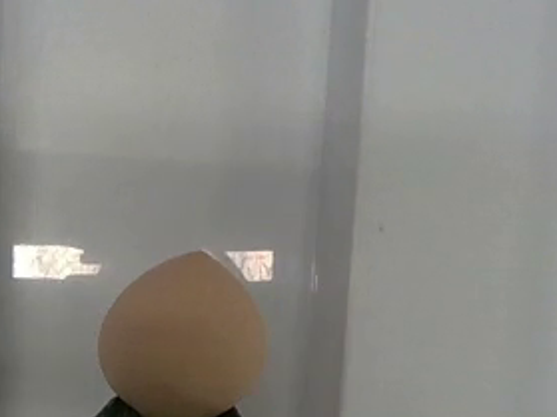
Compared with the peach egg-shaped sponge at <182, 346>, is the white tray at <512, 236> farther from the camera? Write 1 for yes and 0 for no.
1
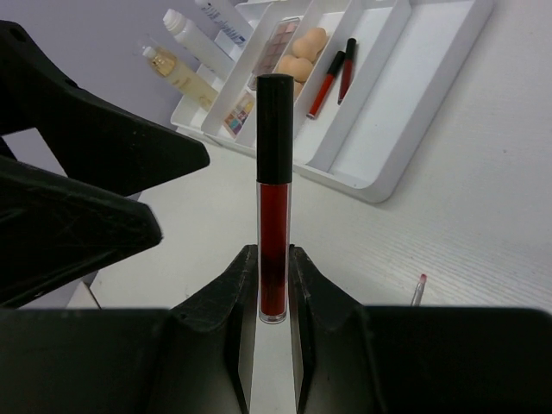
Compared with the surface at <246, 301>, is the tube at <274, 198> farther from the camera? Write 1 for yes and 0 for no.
1
